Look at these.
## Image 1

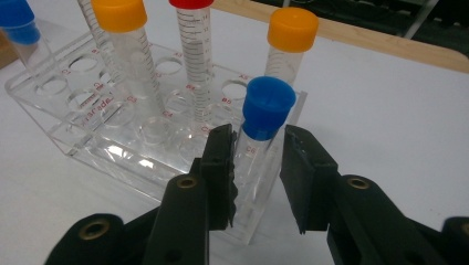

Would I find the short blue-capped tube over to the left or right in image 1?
left
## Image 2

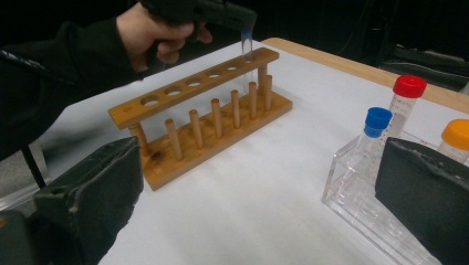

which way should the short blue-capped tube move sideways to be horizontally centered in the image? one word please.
left
